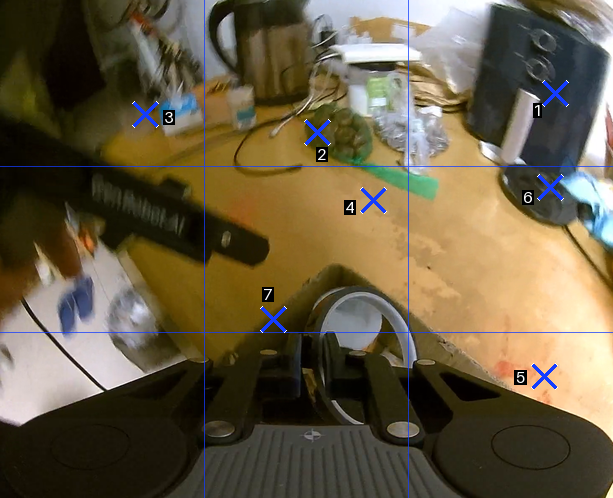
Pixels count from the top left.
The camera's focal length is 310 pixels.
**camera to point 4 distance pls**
41.5 cm

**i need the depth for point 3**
56.6 cm

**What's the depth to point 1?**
34.3 cm

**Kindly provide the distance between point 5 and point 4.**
30.6 cm

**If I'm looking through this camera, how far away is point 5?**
23.8 cm

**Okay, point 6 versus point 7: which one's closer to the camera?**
point 7

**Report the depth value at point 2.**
48.4 cm

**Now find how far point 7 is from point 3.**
57.4 cm

